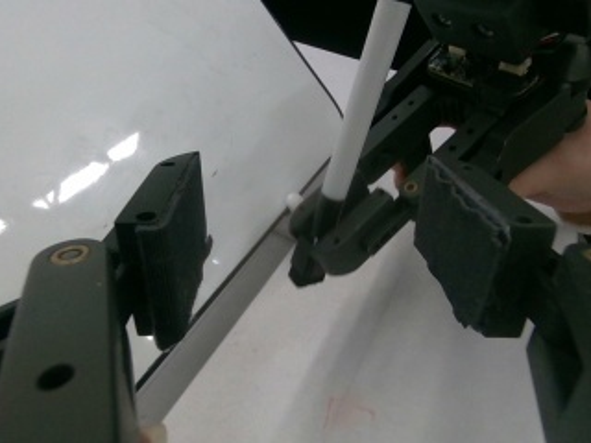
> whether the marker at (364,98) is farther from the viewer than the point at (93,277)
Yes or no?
Yes.
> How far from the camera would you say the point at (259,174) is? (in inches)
10.2 in.
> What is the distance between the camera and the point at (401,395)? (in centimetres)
21.8 cm.
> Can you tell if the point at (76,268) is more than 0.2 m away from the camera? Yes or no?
No.
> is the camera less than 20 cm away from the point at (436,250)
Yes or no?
Yes.
